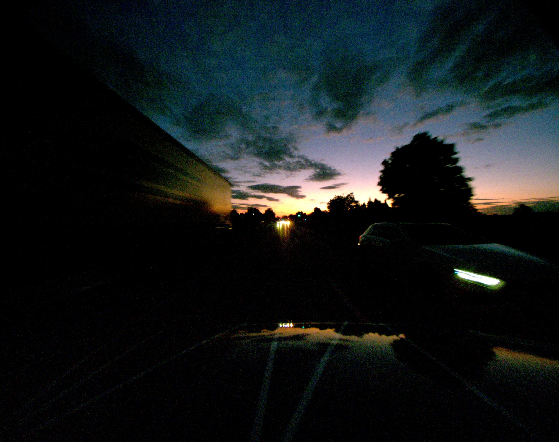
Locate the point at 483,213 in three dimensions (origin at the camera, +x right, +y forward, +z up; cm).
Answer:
(6465, 6255, 301)

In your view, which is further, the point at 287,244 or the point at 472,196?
the point at 472,196

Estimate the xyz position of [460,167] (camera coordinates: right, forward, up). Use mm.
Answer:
(22831, 24866, 7040)

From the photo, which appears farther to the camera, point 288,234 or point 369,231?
point 288,234

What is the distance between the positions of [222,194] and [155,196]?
5882 mm

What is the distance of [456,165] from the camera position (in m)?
25.5

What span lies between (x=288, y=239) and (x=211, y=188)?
31.4 feet

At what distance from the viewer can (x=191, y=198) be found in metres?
6.84

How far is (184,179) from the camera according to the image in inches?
249

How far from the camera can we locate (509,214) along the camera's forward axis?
2909 inches

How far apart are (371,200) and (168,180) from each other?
6611 cm

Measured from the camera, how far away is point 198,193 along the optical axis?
7.48 meters

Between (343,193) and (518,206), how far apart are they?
66106 millimetres

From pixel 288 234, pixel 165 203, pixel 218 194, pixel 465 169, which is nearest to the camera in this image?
pixel 165 203

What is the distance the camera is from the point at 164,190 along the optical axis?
207 inches

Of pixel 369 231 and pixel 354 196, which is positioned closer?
pixel 369 231

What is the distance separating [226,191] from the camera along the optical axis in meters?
11.4

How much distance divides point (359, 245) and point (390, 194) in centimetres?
2980

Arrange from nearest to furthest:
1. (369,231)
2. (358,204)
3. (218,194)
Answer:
(369,231), (218,194), (358,204)

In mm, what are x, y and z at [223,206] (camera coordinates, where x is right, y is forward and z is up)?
(-3103, 10658, 906)

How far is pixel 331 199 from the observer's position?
239ft

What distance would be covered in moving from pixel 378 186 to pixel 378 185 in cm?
25

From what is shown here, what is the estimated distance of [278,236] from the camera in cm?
1969
